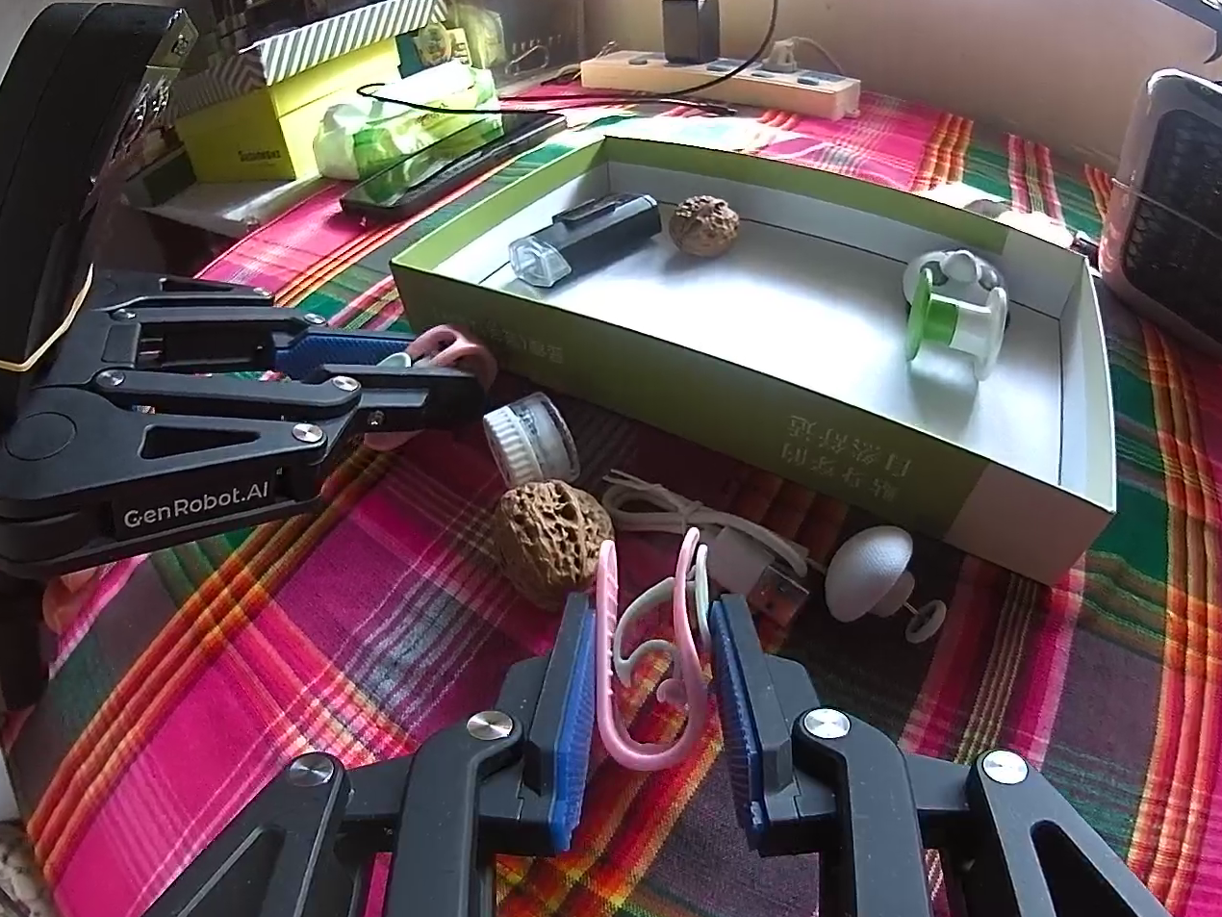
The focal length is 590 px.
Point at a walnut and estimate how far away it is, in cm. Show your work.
Location: (548, 527)
Edges: (520, 591), (572, 487)
Span in the image = sqrt((572 - 520)^2 + (591 - 487)^2) = 116 px
Physical span ≈ 2.7 cm
Distance from the camera = focal length * physical span / span in the image = 590 * 2.7 / 116 = 13.7 cm
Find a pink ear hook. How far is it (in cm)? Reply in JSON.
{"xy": [688, 688], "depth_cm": 10.4}
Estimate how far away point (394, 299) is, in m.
0.245
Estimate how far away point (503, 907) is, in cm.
9.7
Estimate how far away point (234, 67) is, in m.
0.297
